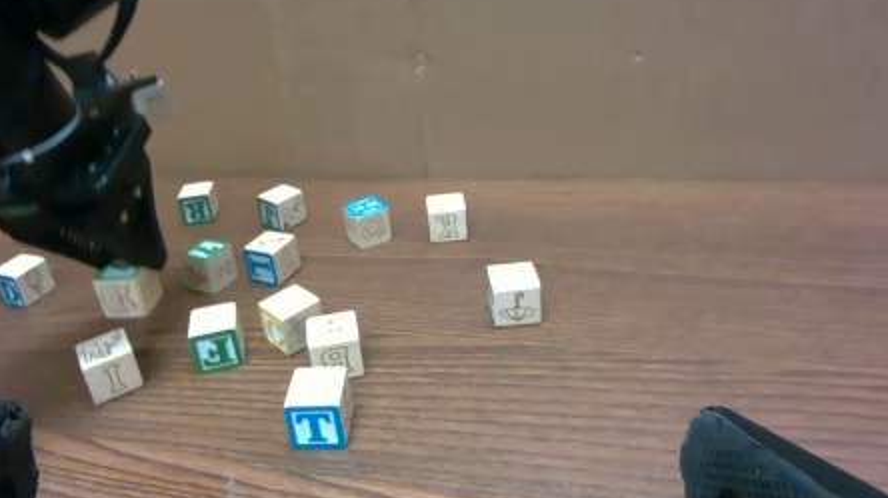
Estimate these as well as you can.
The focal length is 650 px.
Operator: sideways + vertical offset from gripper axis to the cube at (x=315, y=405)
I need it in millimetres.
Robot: 31 millimetres left, then 162 millimetres down.
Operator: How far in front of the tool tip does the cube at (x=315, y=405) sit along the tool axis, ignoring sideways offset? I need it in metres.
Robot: Around 0.186 metres.
